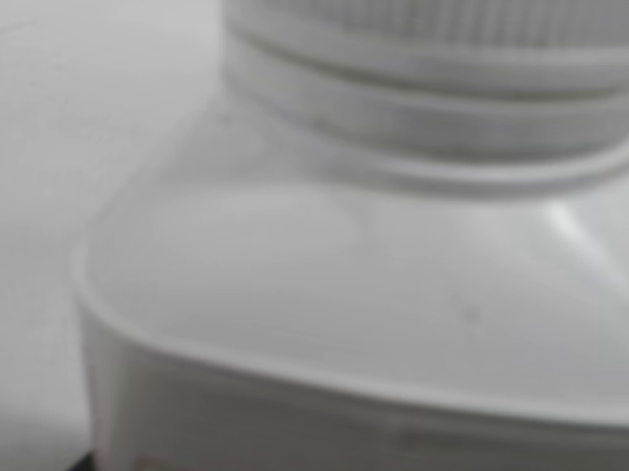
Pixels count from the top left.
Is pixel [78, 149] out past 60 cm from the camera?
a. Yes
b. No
b.
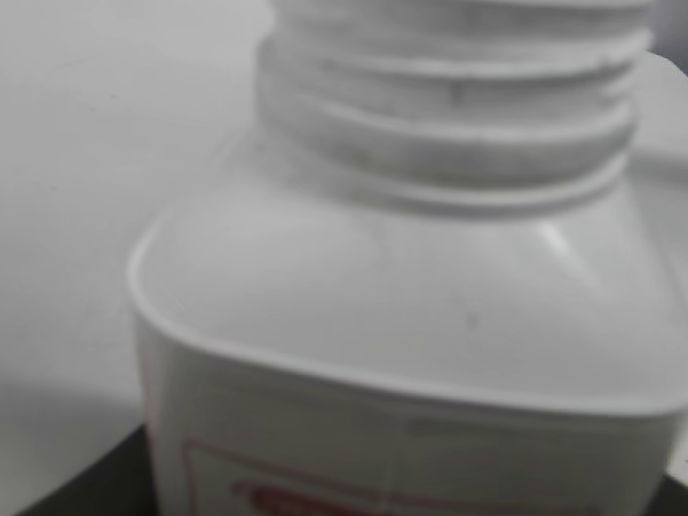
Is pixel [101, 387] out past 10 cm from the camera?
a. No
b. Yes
b.
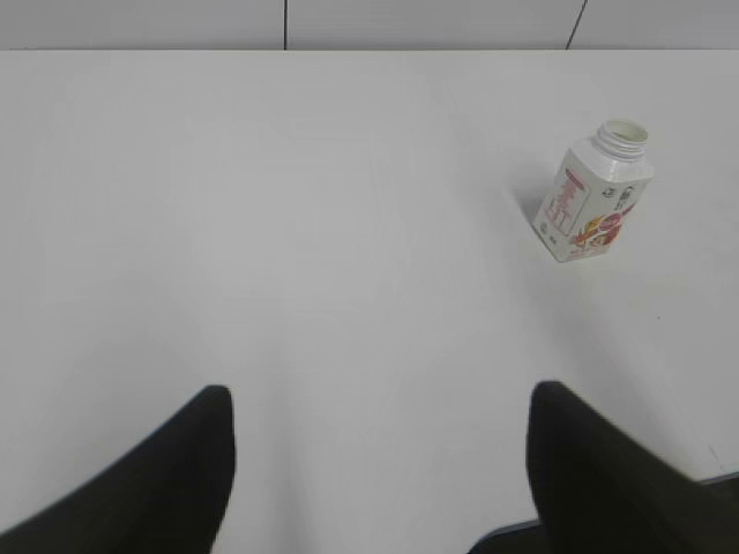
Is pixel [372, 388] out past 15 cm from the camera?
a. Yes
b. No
a.
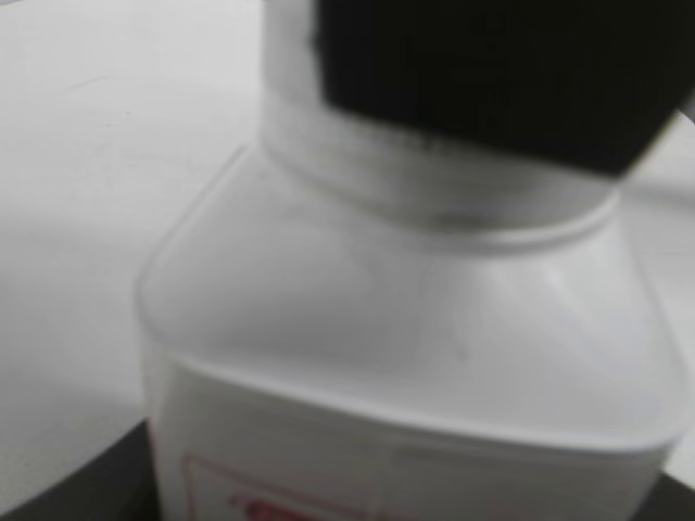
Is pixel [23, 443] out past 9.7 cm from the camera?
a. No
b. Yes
b.
